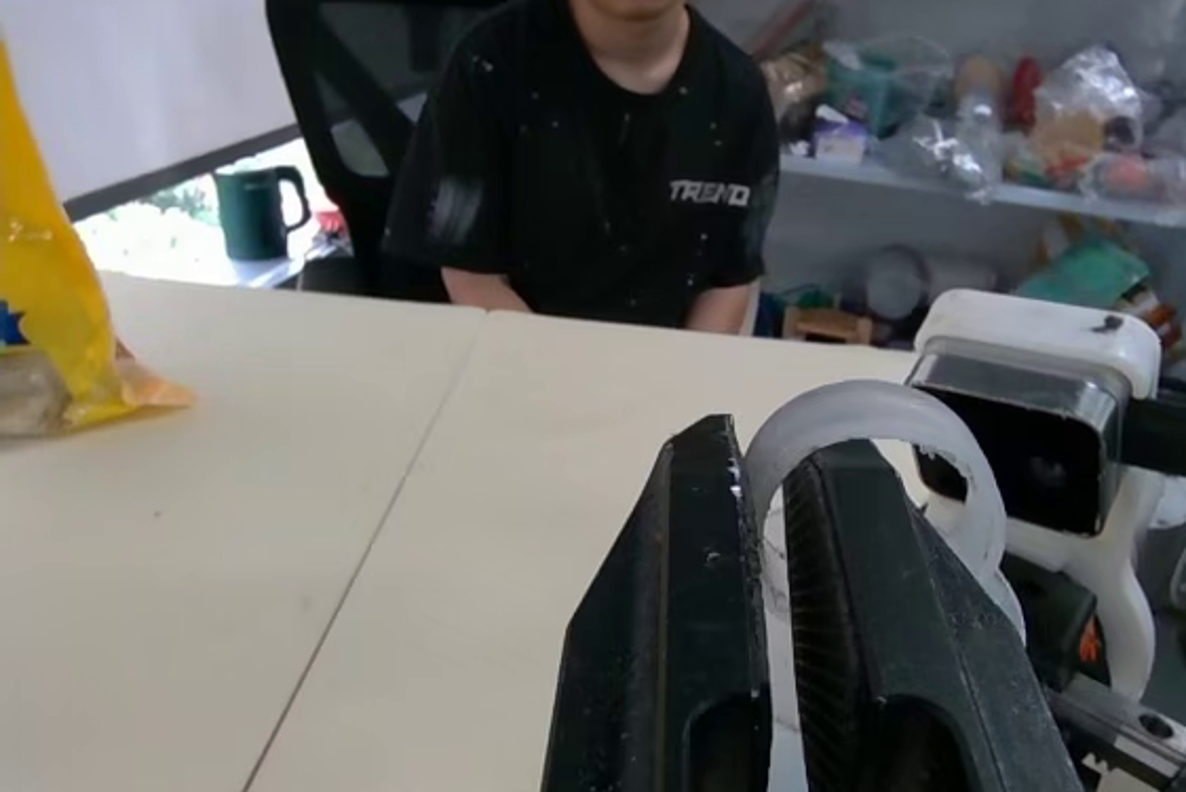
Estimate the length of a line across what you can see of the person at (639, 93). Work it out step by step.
Real size ≈ 38.3 cm
Opposite edges: (442, 73), (771, 107)
Size in pixels = √((771 − 442)² + (107 − 73)²) = 331 px
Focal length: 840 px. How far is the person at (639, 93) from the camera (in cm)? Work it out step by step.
Distance = focal length × real size / size in pixels = 840 × 38.3 / 331 = 97.2 cm
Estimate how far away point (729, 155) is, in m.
0.98
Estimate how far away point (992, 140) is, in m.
1.47
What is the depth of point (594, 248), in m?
0.97
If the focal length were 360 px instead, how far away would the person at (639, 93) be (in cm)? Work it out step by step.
Distance = focal length × real size / size in pixels = 360 × 38.3 / 331 = 41.7 cm
